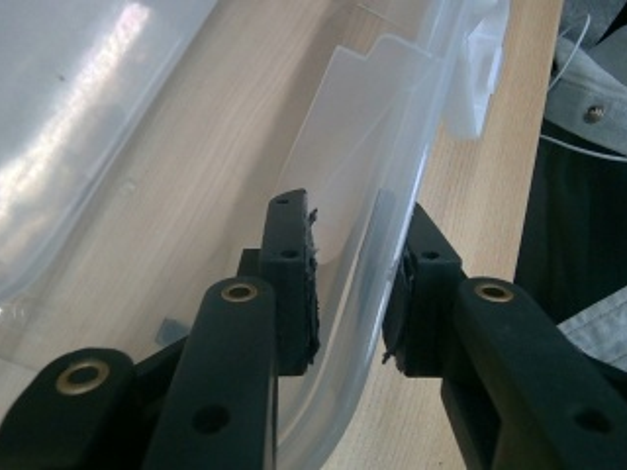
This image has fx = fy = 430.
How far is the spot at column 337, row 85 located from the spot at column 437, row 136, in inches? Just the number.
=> 2.2
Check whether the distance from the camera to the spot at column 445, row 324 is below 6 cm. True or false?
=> False.
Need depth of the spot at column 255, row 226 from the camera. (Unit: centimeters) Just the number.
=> 17.1
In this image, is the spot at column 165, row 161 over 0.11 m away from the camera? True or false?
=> True.
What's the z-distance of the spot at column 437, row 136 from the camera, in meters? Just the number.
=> 0.208
